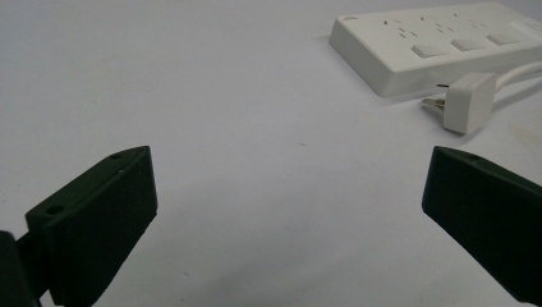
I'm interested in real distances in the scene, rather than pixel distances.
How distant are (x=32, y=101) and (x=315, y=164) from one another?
18.1cm

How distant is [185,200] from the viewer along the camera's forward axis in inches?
5.59

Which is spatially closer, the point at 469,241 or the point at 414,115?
the point at 469,241

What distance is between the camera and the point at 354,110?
0.202 meters

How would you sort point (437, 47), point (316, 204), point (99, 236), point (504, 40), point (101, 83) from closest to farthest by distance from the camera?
point (99, 236)
point (316, 204)
point (101, 83)
point (437, 47)
point (504, 40)

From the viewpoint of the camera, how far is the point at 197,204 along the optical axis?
14.1 cm

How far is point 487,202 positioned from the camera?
0.231 feet

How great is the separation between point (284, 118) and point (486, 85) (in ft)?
0.449

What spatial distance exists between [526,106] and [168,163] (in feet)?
0.935

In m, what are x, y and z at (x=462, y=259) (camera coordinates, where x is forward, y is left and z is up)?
(0.138, -0.096, -0.053)

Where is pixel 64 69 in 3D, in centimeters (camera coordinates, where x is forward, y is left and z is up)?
(19.6, 14.7, 6.0)

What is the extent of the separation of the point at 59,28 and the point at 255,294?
0.847 ft

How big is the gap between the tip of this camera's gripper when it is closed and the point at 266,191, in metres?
0.045

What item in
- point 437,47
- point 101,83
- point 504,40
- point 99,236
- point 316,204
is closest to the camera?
point 99,236

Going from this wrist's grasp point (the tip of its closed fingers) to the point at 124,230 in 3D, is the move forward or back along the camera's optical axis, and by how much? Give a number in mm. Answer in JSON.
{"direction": "back", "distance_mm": 39}

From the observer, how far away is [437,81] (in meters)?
0.226

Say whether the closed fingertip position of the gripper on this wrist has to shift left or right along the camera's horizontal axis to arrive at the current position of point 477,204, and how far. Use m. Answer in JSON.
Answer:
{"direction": "right", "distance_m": 0.045}

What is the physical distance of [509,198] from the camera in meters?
0.066

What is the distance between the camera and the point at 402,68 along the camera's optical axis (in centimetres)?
20.3

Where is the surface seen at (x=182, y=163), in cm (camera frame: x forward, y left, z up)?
(15.6, 5.0, -0.5)

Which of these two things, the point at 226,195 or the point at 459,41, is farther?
the point at 459,41

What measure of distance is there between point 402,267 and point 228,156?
107mm

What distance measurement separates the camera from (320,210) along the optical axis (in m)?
0.147

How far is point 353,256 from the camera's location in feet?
0.436

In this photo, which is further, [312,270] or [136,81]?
[136,81]

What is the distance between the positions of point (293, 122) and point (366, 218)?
3.03 inches

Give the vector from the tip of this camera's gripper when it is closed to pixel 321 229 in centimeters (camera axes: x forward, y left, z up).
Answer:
(2.9, -1.6, -3.6)
